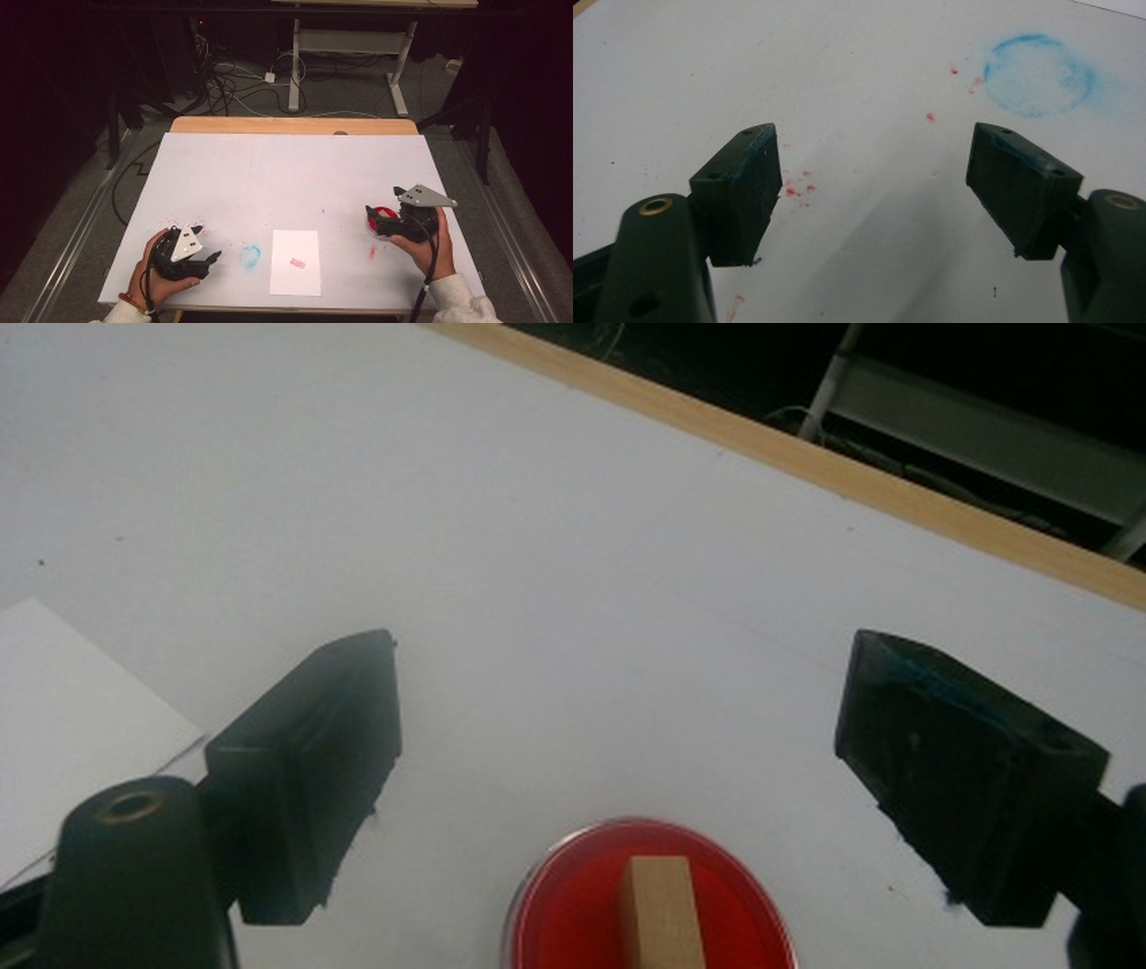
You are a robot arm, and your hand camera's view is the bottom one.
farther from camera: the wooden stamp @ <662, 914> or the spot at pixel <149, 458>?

The spot at pixel <149, 458>

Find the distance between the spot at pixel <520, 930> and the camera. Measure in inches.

6.1 in

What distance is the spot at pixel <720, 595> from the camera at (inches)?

11.1 in

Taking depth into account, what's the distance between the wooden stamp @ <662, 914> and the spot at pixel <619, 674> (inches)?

4.5 in

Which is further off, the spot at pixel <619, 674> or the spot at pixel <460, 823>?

The spot at pixel <619, 674>

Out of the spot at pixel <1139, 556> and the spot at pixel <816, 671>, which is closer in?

The spot at pixel <816, 671>

